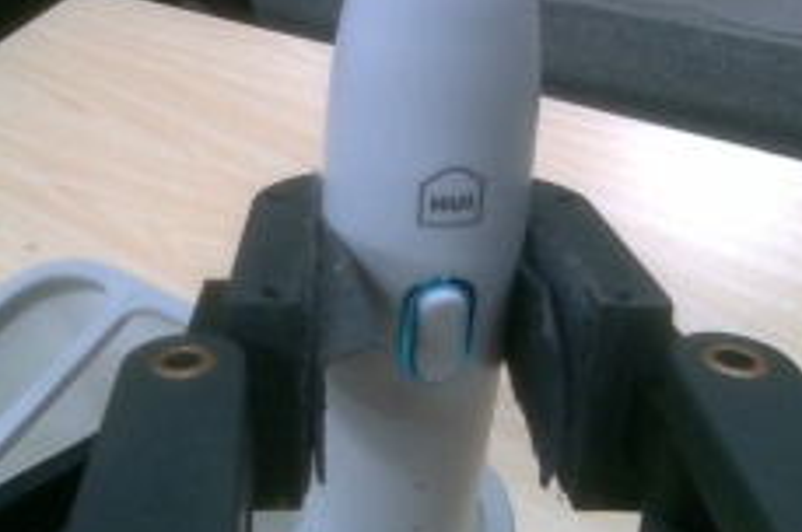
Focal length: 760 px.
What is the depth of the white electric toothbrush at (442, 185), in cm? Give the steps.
Real size ≈ 2.4 cm
Edge pixels: (323, 184), (530, 186)
Size in the image = √((530 − 323)² + (186 − 184)²) = 207 px
Depth = focal length × real size / size in the image = 760 × 2.4 / 207 = 8.8 cm
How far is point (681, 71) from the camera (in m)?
1.402
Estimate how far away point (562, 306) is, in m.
0.081
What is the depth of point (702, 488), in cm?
6.1
